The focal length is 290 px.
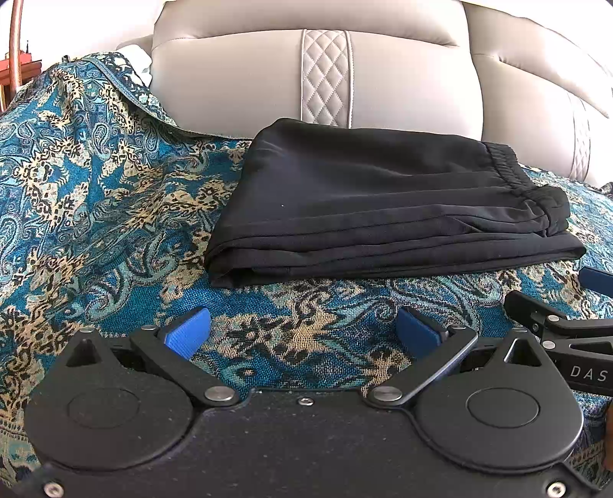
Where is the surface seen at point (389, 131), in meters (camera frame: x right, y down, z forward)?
(0.097, -0.125, 0.301)

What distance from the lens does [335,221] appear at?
168mm

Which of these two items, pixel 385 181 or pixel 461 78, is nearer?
pixel 385 181

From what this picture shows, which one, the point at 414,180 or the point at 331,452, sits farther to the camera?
the point at 414,180

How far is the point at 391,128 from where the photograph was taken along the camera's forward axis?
1.518 feet

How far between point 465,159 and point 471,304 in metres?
0.186

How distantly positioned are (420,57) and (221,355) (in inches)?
22.22

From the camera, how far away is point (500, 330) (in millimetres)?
142

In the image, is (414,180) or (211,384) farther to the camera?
(414,180)

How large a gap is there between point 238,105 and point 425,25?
16.44 inches

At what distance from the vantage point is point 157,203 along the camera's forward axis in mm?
250

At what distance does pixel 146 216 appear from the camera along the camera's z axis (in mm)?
241

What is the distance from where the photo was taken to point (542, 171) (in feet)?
1.471

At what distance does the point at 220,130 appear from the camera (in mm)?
468

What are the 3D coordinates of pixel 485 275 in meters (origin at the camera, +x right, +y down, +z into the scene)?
(0.131, 0.025, 0.176)

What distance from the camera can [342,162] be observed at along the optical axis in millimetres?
293

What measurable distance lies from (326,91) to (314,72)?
0.041 m

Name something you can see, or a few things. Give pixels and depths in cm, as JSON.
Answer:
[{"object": "teal-and-gold paisley bedspread", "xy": [96, 184], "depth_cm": 30.0}]
